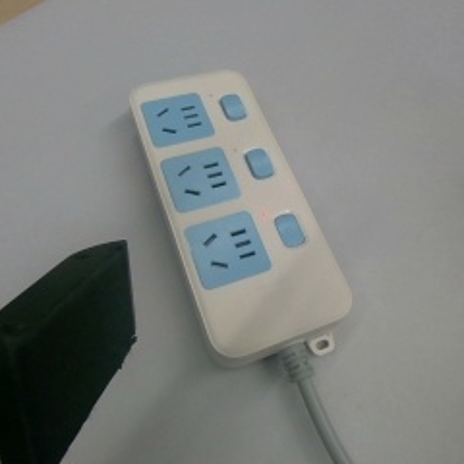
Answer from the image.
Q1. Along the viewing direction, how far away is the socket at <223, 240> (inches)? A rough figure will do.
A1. around 8 in

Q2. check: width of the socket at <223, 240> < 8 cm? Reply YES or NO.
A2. YES

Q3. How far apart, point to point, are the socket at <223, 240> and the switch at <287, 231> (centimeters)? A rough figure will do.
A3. around 3 cm

